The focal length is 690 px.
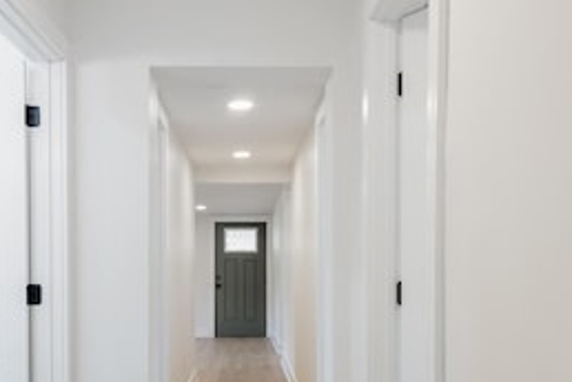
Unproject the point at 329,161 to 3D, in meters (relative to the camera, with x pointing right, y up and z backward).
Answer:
(0.18, 0.12, -3.10)

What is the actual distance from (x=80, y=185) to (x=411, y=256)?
143cm

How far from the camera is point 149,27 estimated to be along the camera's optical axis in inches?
118

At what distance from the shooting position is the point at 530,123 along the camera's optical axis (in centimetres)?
116

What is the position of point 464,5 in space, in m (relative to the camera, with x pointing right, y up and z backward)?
(0.37, 0.38, -1.52)

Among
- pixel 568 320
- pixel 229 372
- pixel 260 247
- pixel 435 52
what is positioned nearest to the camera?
pixel 568 320

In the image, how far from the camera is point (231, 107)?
4225 mm

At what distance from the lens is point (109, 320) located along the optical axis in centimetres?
289

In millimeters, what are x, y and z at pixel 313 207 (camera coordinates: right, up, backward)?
(184, -131, -4880)

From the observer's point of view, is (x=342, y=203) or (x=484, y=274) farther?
(x=342, y=203)

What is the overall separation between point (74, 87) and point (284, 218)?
5681mm

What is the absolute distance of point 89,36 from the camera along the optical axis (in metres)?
2.99

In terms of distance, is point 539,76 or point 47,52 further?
point 47,52

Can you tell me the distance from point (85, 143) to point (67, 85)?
250 mm

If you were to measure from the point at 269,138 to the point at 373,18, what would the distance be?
9.58 feet

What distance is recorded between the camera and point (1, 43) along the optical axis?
2.80m

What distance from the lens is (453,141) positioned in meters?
1.55

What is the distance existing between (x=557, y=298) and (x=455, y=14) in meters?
0.76

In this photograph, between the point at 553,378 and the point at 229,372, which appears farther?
the point at 229,372

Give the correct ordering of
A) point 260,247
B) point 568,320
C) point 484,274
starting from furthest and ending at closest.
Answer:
point 260,247, point 484,274, point 568,320

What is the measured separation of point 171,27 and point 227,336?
8940 millimetres

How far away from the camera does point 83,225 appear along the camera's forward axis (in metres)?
2.92

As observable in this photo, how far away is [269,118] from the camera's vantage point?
15.3ft
